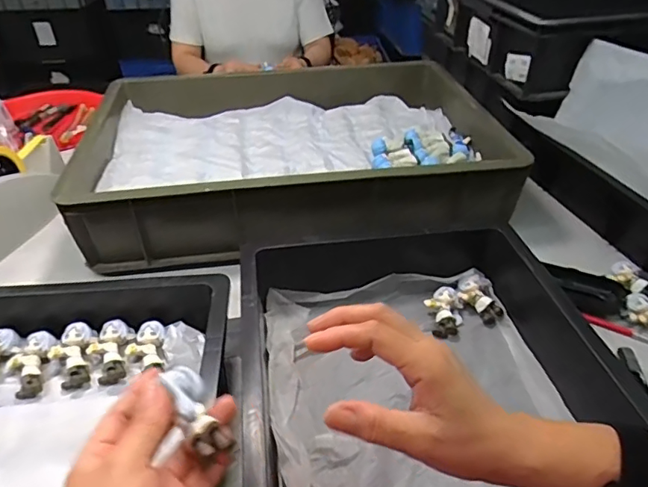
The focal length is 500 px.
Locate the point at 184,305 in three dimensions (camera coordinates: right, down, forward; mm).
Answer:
(-137, 61, 490)

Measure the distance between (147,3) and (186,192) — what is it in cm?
152.9

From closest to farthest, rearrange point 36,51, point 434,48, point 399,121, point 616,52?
point 616,52 < point 399,121 < point 434,48 < point 36,51

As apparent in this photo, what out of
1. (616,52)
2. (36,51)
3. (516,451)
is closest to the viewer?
(516,451)

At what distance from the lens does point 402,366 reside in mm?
294

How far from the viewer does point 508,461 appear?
11.09 inches

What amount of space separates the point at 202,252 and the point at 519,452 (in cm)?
45.9

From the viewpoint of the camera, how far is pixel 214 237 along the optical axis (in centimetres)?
62.8

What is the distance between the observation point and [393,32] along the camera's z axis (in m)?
1.889

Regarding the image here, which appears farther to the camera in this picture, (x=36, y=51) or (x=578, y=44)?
(x=36, y=51)

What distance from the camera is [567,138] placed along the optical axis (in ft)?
2.068

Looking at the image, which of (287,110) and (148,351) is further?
(287,110)

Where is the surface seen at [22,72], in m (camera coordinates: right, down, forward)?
(-1.180, -0.667, 1.945)

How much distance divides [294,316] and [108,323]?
195mm

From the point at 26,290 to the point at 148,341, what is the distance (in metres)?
0.138

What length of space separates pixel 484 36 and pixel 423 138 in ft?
0.720

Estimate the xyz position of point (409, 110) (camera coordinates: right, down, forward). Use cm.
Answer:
(14.4, -22.4, 84.0)

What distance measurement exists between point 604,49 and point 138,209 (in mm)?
609

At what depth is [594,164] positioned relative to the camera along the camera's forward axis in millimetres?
609

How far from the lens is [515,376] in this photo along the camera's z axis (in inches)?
19.65

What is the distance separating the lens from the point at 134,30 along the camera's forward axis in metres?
1.847

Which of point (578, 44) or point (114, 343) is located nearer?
point (114, 343)

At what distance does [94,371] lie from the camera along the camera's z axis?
18.26 inches
